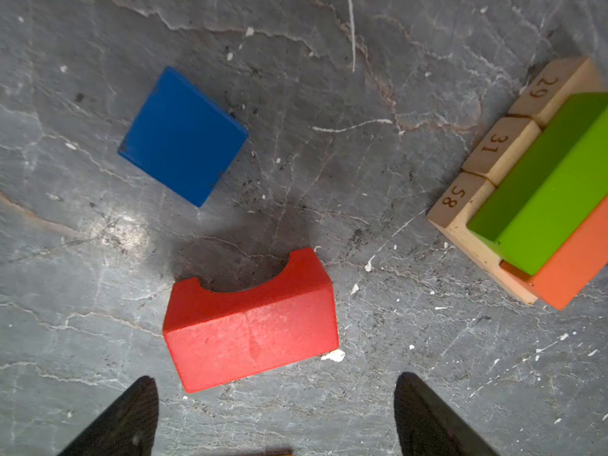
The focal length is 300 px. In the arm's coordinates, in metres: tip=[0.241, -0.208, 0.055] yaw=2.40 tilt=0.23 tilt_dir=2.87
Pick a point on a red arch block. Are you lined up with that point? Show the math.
Red arch block: pixel (234, 335)
Going straight down, the gripper lands at: (265, 355)
Gap right in the image ≈ -0.010 m
Gap up in the image ≈ 0.010 m
Image right, in the arm's axes = (cos(yaw), sin(yaw)) = (cos(2.40), sin(2.40)) = (-0.737, 0.675)
Image up, in the arm's axes = (-sin(yaw), cos(yaw)) = (-0.675, -0.737)
Move = gap right * image right + gap up * image up = -0.010 * (-0.737, 0.675) + 0.010 * (-0.675, -0.737) = (0.001, -0.014) m
New position = tip + move = (0.241, -0.208) + (0.001, -0.014) = (0.242, -0.222) m
Length of the move = sqrt(0.001^2 + (-0.014)^2) = 0.014 m
Lined up (within 0.02 m)? 0.014 < 0.02, so yes
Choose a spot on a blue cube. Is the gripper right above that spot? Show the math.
Blue cube: pixel (185, 140)
Going straight down, the gripper lands at: (265, 355)
Gap right in the image ≈ -0.022 m
Gap up in the image ≈ 0.071 m
Image right, in the arm's axes = (cos(yaw), sin(yaw)) = (cos(2.40), sin(2.40)) = (-0.737, 0.675)
Image up, in the arm's axes = (-sin(yaw), cos(yaw)) = (-0.675, -0.737)
Move = gap right * image right + gap up * image up = -0.022 * (-0.737, 0.675) + 0.071 * (-0.675, -0.737) = (-0.032, -0.067) m
New position = tip + move = (0.241, -0.208) + (-0.032, -0.067) = (0.209, -0.275) m
Length of the move = sqrt((-0.032)^2 + (-0.067)^2) = 0.074 m
Lined up (within 0.02 m)? 0.074 >= 0.02, so no
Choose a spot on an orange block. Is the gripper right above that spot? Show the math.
Orange block: pixel (567, 269)
Going straight down, the gripper lands at: (265, 355)
Gap right in the image ≈ 0.128 m
Gap up in the image ≈ 0.021 m
Image right, in the arm's axes = (cos(yaw), sin(yaw)) = (cos(2.40), sin(2.40)) = (-0.737, 0.675)
Image up, in the arm's axes = (-sin(yaw), cos(yaw)) = (-0.675, -0.737)
Move = gap right * image right + gap up * image up = 0.128 * (-0.737, 0.675) + 0.021 * (-0.675, -0.737) = (-0.109, 0.071) m
New position = tip + move = (0.241, -0.208) + (-0.109, 0.071) = (0.132, -0.137) m
Length of the move = sqrt((-0.109)^2 + 0.071^2) = 0.130 m
Lined up (within 0.02 m)? 0.130 >= 0.02, so no
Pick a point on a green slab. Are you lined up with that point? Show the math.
Green slab: pixel (591, 144)
Going straight down, the gripper lands at: (265, 355)
Gap right in the image ≈ 0.116 m
Gap up in the image ≈ 0.069 m
Image right, in the arm's axes = (cos(yaw), sin(yaw)) = (cos(2.40), sin(2.40)) = (-0.737, 0.675)
Image up, in the arm's axes = (-sin(yaw), cos(yaw)) = (-0.675, -0.737)
Move = gap right * image right + gap up * image up = 0.116 * (-0.737, 0.675) + 0.069 * (-0.675, -0.737) = (-0.132, 0.027) m
New position = tip + move = (0.241, -0.208) + (-0.132, 0.027) = (0.109, -0.181) m
Length of the move = sqrt((-0.132)^2 + 0.027^2) = 0.135 m
Lined up (within 0.02 m)? 0.135 >= 0.02, so no
